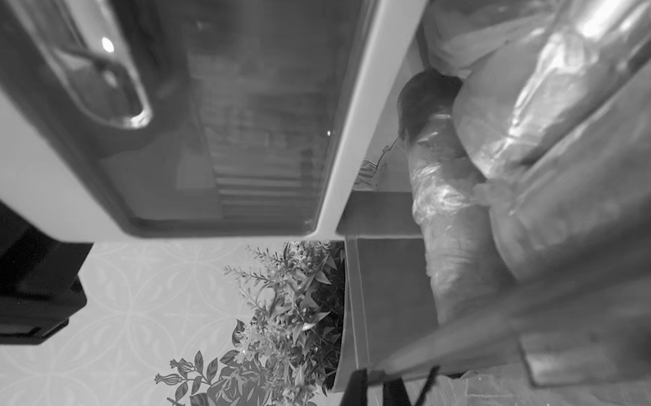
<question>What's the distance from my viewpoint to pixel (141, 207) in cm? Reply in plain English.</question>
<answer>Pixel (141, 207) appears at a camera distance of 11.5 cm.</answer>
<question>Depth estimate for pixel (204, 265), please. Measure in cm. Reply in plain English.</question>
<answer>The camera sees pixel (204, 265) at a depth of 70.4 cm.</answer>
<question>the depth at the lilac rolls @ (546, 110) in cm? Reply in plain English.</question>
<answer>Seen from the camera, the lilac rolls @ (546, 110) lies at a depth of 5.7 cm.</answer>
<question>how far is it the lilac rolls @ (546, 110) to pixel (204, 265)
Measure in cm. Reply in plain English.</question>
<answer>The distance separating the lilac rolls @ (546, 110) and pixel (204, 265) is roughly 71.9 cm.</answer>
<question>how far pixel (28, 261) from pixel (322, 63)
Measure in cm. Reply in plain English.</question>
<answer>The estimated distance from pixel (322, 63) to pixel (28, 261) is 13.5 cm.</answer>
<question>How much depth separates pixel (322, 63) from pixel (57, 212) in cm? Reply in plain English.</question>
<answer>Seen from the camera, pixel (57, 212) lies further off than pixel (322, 63) by about 3.9 cm.</answer>
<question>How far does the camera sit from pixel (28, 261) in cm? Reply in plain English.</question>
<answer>Measured from the camera, pixel (28, 261) is 13.5 cm away.</answer>
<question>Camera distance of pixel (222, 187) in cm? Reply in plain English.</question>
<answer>From the viewpoint of this photo, pixel (222, 187) is 11.0 cm away.</answer>
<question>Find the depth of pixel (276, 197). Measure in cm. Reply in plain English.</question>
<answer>The z-distance from the camera to pixel (276, 197) is 11.7 cm.</answer>
